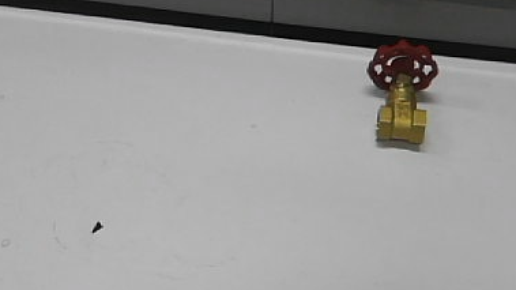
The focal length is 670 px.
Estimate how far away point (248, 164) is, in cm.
45.8
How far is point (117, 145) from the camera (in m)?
0.457
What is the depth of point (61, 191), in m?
0.425
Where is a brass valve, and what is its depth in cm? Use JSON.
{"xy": [403, 68], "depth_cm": 49.8}
